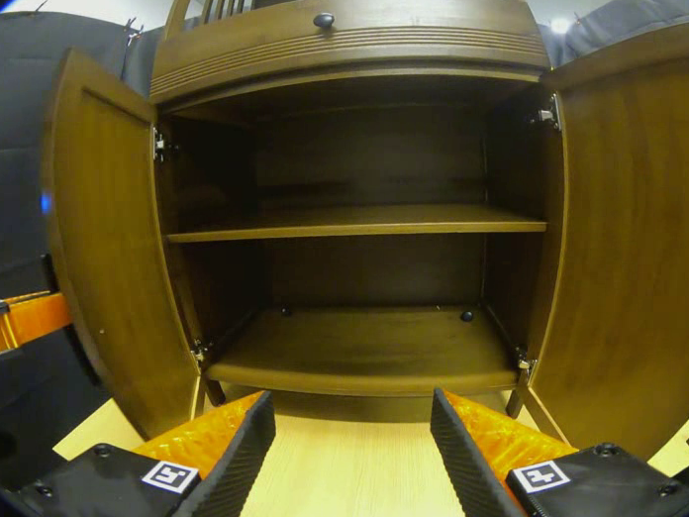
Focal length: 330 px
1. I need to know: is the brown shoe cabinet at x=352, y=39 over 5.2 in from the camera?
Yes.
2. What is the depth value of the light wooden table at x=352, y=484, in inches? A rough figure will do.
About 14 in.
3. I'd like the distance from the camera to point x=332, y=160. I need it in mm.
About 666 mm.
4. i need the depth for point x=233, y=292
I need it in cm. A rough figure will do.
About 63 cm.
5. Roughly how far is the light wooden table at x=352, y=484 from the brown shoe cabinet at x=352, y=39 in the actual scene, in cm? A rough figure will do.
About 67 cm.
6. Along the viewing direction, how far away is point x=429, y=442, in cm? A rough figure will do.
About 42 cm.
